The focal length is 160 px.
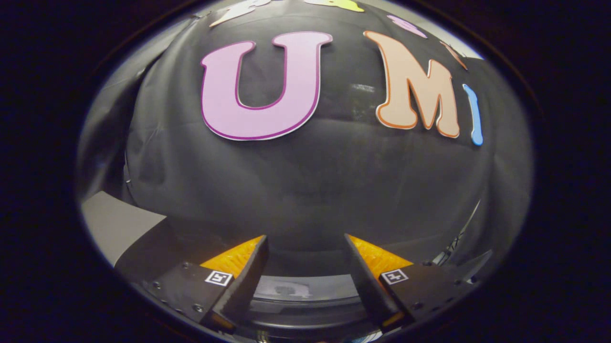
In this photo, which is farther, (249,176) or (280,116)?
(249,176)

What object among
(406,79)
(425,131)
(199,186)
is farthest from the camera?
(199,186)

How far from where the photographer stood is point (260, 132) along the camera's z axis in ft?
0.894

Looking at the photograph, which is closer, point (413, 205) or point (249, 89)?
point (249, 89)

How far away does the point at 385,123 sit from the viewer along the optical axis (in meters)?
0.241

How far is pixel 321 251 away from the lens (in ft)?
1.260

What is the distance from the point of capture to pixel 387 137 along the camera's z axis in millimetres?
278

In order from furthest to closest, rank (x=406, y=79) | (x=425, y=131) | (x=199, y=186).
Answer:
(x=199, y=186), (x=425, y=131), (x=406, y=79)

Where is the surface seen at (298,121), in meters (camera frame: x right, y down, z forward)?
(-0.020, -0.116, 0.262)

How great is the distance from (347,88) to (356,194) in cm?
24.7

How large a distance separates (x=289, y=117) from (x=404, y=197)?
33.2 centimetres

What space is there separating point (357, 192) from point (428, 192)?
0.718 ft

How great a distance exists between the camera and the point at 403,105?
23.0 cm

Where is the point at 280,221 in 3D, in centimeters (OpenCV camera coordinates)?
(-6.6, 11.7, 34.7)

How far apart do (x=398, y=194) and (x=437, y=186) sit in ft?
0.486

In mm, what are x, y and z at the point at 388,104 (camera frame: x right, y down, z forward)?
(143, -153, 228)

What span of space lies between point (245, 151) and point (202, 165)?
0.407 feet

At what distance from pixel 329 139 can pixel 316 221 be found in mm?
209

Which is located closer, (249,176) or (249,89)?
(249,89)

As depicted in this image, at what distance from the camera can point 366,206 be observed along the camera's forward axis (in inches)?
13.19

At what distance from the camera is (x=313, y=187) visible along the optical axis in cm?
31.6

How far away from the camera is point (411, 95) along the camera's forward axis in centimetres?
22.4

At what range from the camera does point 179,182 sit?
12.29 inches
